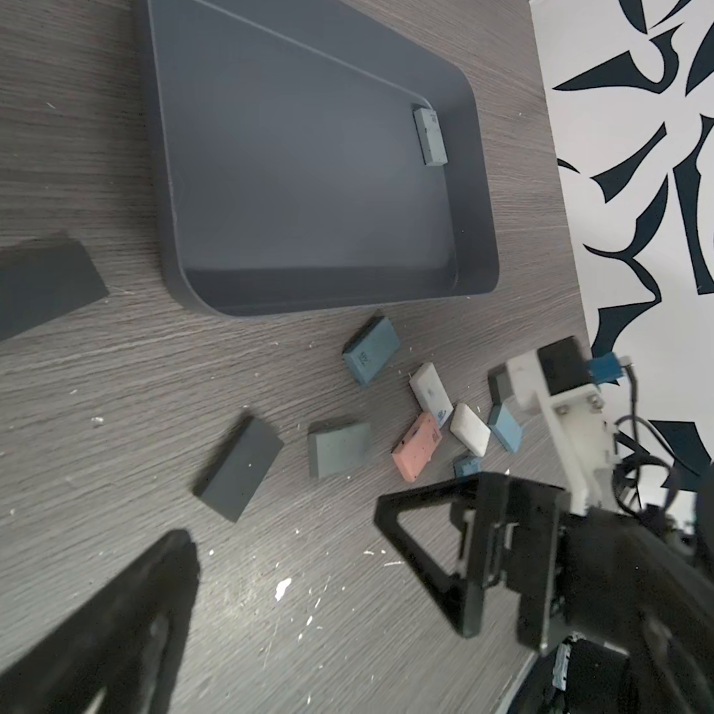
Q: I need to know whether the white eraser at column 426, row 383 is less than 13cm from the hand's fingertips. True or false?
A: false
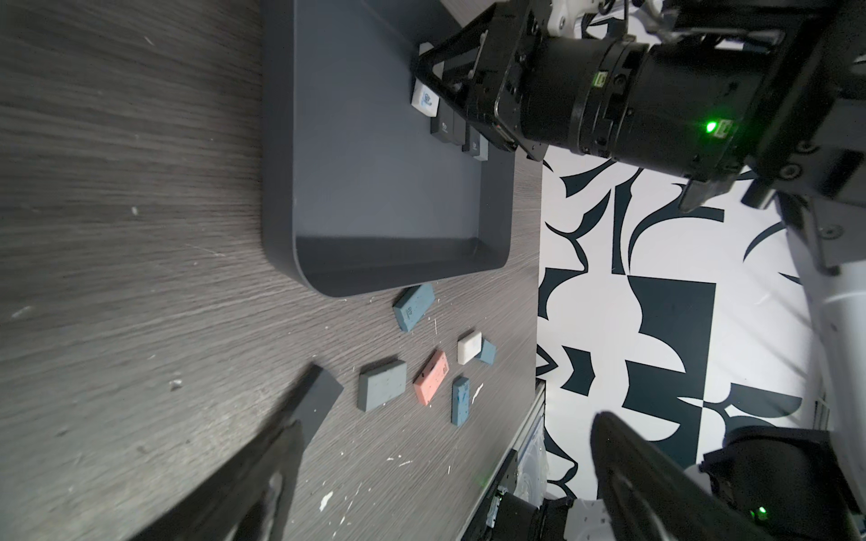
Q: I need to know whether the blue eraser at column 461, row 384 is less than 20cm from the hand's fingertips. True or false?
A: false
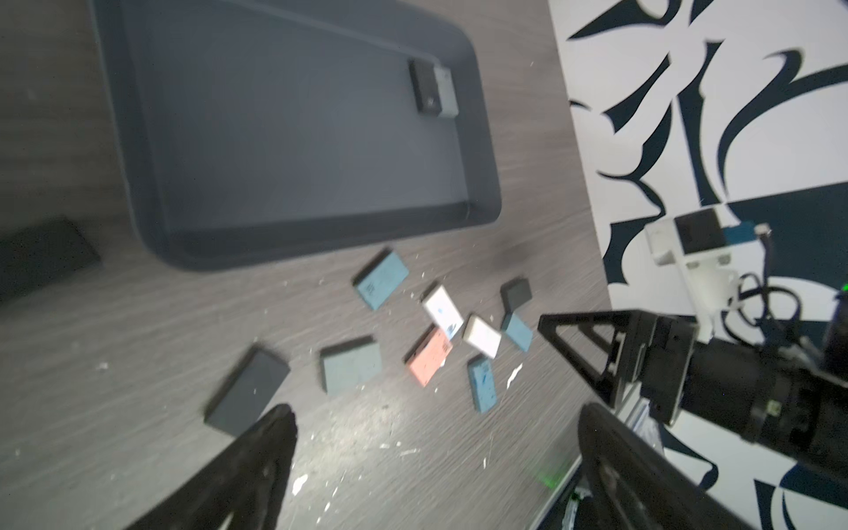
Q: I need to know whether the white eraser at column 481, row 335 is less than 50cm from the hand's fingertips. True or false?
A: true
